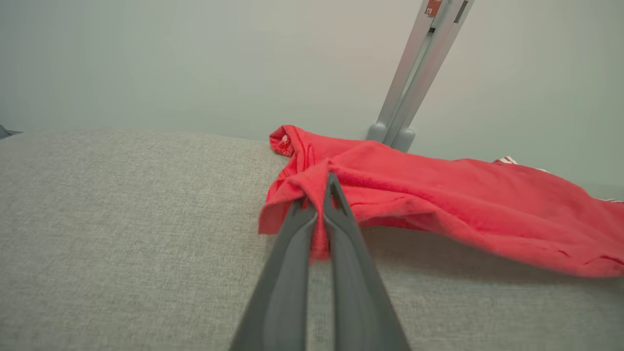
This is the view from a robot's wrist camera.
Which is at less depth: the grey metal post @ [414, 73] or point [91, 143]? Point [91, 143]
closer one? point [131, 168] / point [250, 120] Point [131, 168]
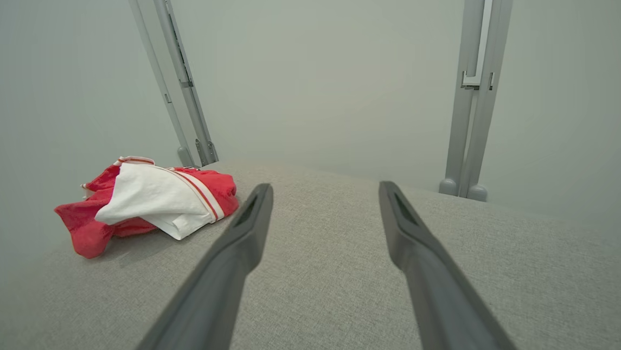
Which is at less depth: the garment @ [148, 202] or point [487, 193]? The garment @ [148, 202]
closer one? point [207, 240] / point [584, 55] Point [207, 240]
